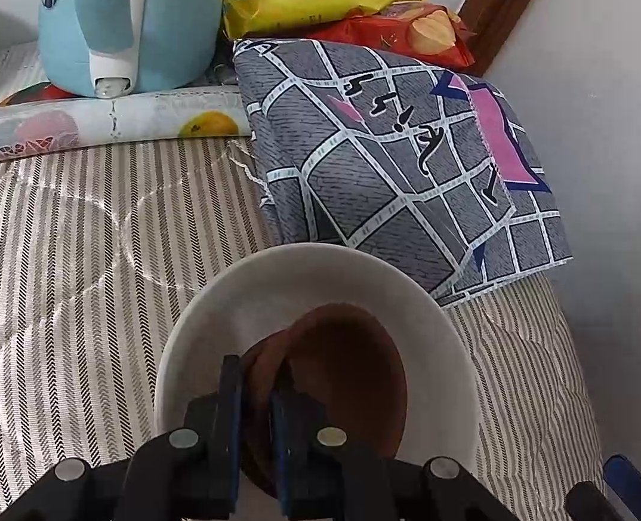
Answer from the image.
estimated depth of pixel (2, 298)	13.0cm
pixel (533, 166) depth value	29.2cm
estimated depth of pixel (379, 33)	26.1cm
